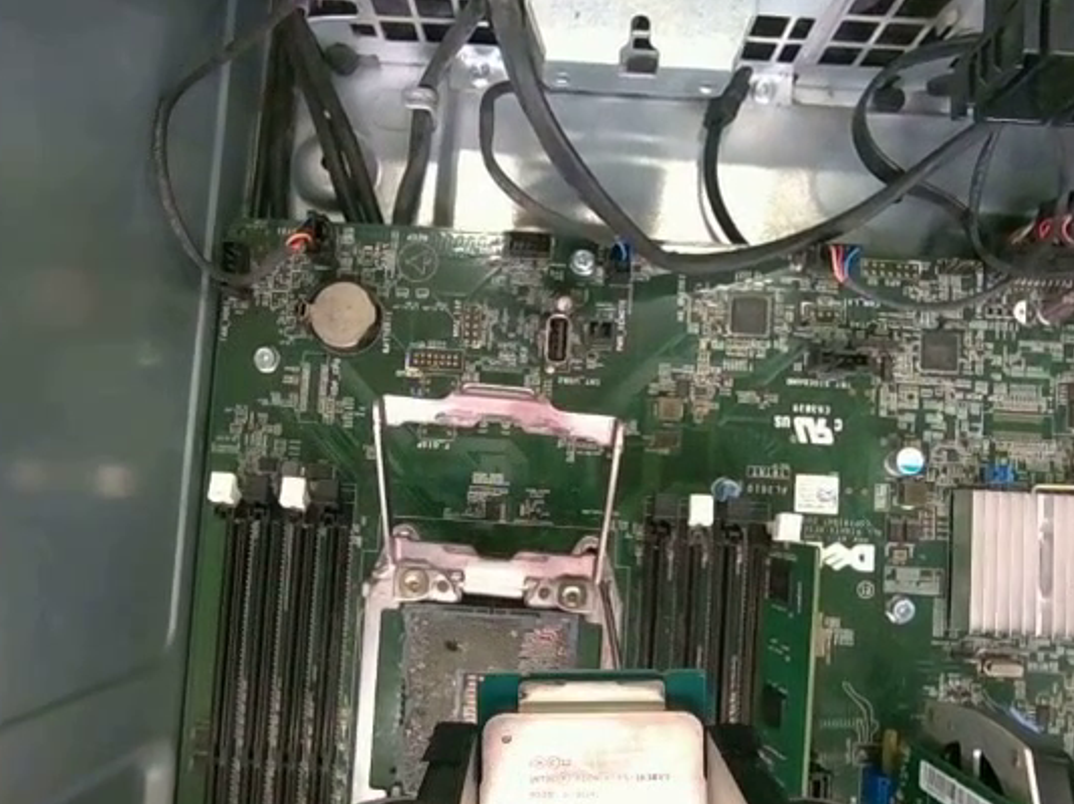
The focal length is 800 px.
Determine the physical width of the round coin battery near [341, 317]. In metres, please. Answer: Around 0.023 m
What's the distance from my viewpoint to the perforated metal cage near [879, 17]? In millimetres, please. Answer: Around 228 mm
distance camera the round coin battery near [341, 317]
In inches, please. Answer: Around 9.4 in
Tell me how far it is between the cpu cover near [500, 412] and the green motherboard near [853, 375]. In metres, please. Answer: Around 0.107 m
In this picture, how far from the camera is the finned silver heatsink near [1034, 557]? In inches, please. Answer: Around 8.8 in
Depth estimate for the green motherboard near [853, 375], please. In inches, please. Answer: Around 9.5 in
